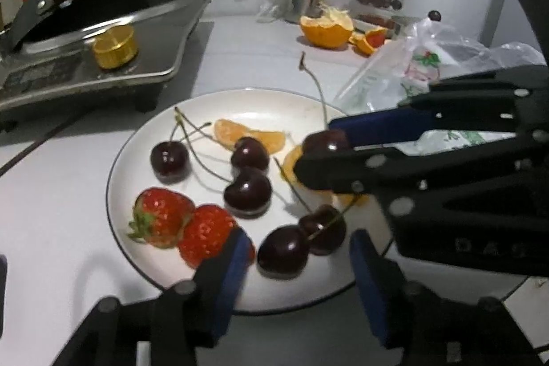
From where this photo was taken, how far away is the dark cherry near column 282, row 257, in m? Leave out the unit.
0.122

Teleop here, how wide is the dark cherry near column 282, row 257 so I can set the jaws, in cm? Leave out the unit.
2.5

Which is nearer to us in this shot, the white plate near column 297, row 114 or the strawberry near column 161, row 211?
strawberry

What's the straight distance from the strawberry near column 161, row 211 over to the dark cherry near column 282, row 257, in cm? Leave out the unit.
6.5

